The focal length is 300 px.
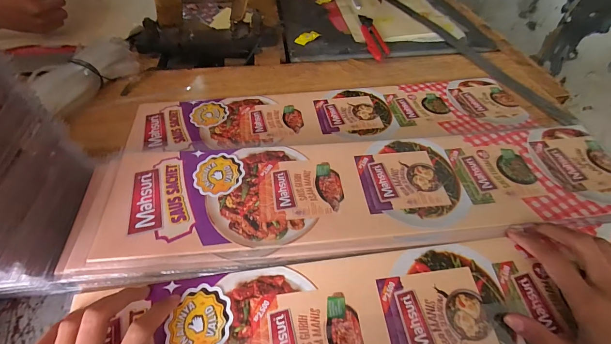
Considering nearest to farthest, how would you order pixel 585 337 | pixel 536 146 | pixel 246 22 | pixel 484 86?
1. pixel 585 337
2. pixel 536 146
3. pixel 484 86
4. pixel 246 22

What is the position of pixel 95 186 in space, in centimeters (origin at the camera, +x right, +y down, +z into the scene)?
(-21.6, 1.5, 31.0)

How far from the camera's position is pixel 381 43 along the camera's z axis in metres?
0.553

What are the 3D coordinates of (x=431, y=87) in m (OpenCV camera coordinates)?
(0.201, -0.135, 0.482)

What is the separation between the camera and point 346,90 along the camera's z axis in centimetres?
47.4

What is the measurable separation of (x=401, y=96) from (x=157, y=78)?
393 millimetres

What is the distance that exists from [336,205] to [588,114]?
1.105 meters

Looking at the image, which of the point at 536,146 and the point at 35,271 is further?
the point at 536,146

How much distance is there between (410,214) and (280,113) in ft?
0.757

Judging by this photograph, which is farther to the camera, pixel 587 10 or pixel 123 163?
pixel 587 10

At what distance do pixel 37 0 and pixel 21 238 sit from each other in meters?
0.468

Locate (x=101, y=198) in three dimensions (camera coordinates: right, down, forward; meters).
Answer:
(-0.202, 0.026, 0.298)

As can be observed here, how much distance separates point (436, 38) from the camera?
0.595m

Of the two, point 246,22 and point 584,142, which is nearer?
point 584,142

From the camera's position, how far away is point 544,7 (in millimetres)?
1051

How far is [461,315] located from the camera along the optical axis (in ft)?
0.830

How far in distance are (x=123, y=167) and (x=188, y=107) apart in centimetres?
14.8

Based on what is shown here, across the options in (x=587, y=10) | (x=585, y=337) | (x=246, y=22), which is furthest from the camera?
(x=587, y=10)

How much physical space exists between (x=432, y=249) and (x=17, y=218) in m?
0.351

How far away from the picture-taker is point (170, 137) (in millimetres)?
395

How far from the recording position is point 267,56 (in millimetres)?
549

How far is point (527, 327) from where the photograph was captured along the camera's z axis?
24.0cm

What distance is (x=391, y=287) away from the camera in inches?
10.34
